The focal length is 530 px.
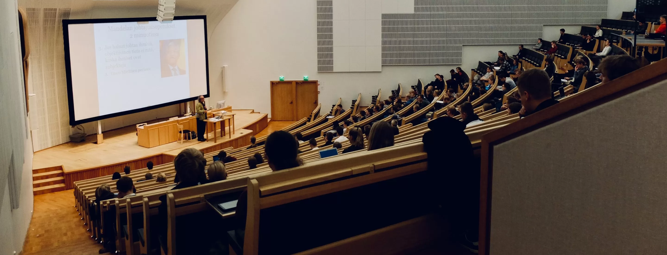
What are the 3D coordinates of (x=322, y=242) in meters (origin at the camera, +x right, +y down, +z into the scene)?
(-0.05, 0.54, 2.48)

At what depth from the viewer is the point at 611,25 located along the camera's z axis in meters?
14.0

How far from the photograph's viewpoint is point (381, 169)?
100 inches

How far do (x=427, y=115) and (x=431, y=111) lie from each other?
1.22m

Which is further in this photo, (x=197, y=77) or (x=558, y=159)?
(x=197, y=77)

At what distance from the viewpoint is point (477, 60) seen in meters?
15.6

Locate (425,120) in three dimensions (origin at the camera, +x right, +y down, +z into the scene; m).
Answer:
(1.54, -0.11, 8.79)

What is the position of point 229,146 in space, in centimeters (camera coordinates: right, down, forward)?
(-244, 44, 1236)

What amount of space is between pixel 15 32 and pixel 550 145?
7.79m

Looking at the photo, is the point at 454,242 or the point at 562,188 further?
the point at 454,242

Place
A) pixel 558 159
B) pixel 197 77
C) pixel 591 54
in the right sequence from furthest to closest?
pixel 197 77
pixel 591 54
pixel 558 159

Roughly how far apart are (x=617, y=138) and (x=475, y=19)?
14.6 m

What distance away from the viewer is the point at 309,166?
2393 millimetres

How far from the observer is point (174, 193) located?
115 inches

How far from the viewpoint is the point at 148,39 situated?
12242mm

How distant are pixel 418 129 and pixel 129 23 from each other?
8248 mm

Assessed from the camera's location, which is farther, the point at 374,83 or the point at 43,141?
the point at 374,83

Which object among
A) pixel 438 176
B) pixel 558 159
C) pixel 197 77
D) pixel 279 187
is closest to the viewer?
pixel 558 159

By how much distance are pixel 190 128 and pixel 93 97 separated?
2168 mm

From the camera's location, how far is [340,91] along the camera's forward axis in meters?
15.9

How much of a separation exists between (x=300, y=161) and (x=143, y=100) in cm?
1076

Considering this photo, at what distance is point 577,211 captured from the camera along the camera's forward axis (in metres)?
1.74

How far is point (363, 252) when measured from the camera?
8.41 ft
